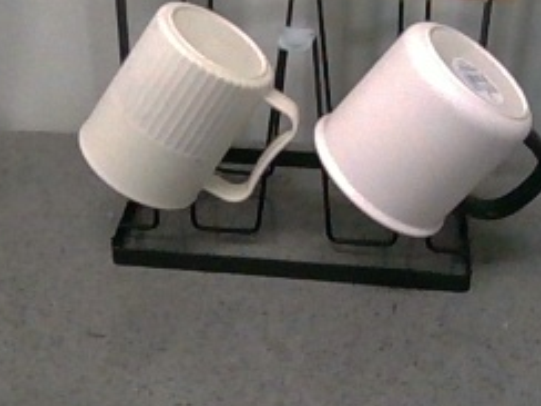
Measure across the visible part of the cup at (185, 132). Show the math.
Physical span ≈ 11.3 cm
Endpoints: (140, 201), (248, 38)
Apparent span = sqrt((248 - 140)^2 + (201 - 38)^2) = 196 px
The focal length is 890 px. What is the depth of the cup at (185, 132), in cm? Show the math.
Depth = focal length * physical span / apparent span = 890 * 11.3 / 196 = 51.3 cm
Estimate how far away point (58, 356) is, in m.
0.493
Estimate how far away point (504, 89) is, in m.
0.480
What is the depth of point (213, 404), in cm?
46.2
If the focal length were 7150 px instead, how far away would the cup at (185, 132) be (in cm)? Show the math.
Depth = focal length * physical span / apparent span = 7150 * 11.3 / 196 = 412.2 cm
